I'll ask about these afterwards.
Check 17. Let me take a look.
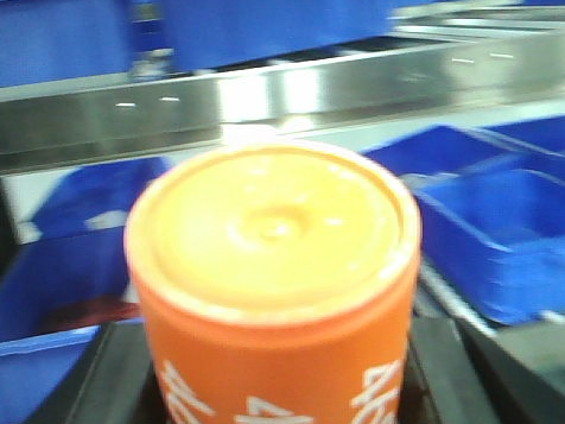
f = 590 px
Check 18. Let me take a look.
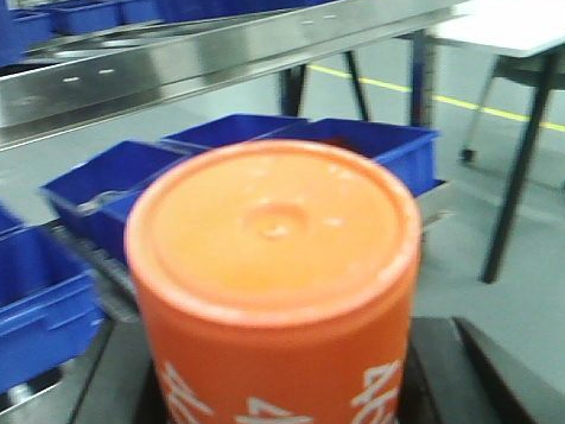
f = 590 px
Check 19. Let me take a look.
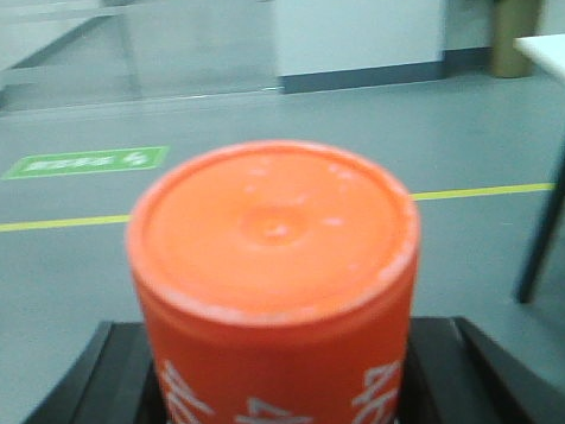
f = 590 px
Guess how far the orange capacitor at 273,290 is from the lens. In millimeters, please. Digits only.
76

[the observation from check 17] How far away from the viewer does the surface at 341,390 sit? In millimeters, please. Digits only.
82

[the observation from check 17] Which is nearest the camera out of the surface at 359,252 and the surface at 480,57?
surface at 359,252

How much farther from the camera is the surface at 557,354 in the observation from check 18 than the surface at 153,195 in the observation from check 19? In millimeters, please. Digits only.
1724

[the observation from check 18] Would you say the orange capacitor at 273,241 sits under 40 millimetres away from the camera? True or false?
false

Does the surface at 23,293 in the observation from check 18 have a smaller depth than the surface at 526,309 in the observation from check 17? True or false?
false

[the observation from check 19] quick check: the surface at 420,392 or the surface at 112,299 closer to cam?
surface at 420,392

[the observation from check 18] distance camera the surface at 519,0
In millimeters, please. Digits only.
2179

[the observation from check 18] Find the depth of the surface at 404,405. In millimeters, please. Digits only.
100

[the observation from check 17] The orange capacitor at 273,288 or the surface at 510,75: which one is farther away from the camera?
surface at 510,75

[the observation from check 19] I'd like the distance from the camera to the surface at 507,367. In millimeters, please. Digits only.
89

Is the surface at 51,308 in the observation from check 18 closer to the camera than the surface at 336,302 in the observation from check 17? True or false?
false

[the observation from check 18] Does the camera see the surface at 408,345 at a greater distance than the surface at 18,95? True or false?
false

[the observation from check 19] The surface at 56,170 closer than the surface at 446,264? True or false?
false

